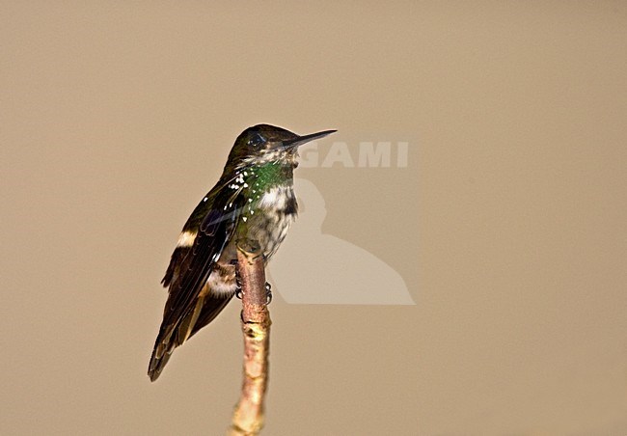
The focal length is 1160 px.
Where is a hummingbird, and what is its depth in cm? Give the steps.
Position in the image: (227, 225)
Edges: (148, 373), (286, 130)
Apparent span = sqrt((286 - 148)**2 + (373 - 130)**2) = 279 px
Actual span ~ 6.8 cm
Distance = focal length * actual span / apparent span = 1160 * 6.8 / 279 = 28.3 cm
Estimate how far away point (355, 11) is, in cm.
31.3
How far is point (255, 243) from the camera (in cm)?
27.3
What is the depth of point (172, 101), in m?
0.305
